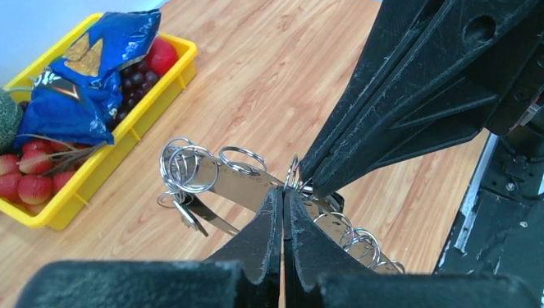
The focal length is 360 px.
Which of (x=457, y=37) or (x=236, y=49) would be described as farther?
(x=236, y=49)

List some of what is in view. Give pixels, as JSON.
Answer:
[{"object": "keyring", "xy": [237, 189]}]

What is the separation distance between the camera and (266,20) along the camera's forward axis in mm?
737

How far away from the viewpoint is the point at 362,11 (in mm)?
728

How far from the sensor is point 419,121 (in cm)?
13.3

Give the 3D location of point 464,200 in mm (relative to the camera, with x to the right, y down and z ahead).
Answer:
(270, 66, 486)

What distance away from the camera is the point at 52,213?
467mm

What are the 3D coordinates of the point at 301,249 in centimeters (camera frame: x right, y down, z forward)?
(0.7, 2.4, 8.8)

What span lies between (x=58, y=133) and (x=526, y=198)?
25.49 inches

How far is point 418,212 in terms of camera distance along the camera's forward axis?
0.48 m

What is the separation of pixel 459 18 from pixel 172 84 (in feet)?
1.82

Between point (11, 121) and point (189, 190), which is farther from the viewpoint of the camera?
point (11, 121)

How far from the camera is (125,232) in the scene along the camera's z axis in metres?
0.51

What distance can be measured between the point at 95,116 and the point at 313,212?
0.43m

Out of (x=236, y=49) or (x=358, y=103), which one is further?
(x=236, y=49)

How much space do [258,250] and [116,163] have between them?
52.7 cm

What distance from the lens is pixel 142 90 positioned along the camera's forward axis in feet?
1.86

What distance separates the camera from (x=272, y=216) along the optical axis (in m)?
0.11
